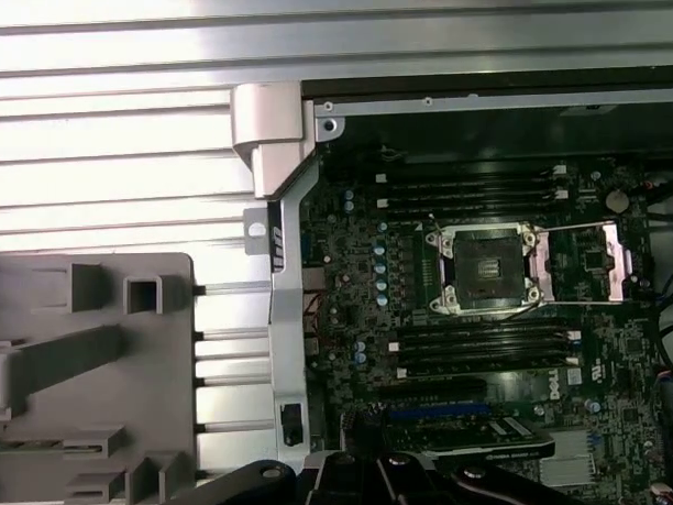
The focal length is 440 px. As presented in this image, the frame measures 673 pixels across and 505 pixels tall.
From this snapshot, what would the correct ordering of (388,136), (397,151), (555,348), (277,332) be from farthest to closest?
(555,348), (397,151), (388,136), (277,332)

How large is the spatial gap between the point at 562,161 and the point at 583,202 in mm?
40

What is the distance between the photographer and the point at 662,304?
1.137ft

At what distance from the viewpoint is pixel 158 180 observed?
382 millimetres

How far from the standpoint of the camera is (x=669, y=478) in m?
0.361

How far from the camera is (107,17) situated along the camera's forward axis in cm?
38.7

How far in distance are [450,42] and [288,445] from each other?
35.6 centimetres

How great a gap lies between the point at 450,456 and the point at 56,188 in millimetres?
387

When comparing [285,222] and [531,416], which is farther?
[531,416]

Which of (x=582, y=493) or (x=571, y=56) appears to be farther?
(x=571, y=56)

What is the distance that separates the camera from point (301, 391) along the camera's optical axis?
0.209 metres

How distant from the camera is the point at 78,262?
0.372 metres

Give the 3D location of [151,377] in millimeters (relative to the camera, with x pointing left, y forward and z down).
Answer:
(159, 369, 107)

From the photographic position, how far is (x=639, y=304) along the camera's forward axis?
0.368m

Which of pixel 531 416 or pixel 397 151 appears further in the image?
pixel 531 416

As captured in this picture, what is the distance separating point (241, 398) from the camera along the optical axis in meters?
0.375

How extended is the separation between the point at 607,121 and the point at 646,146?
4.85 inches

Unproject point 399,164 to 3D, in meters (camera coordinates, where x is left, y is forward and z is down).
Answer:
(-0.053, 0.367, -0.074)

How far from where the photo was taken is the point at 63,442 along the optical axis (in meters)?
0.345

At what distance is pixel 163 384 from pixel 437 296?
244 millimetres

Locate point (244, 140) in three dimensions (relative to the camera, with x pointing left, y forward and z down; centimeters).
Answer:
(4.6, 21.7, -5.6)

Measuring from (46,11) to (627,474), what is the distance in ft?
2.114

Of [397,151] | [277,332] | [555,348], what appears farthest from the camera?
[555,348]
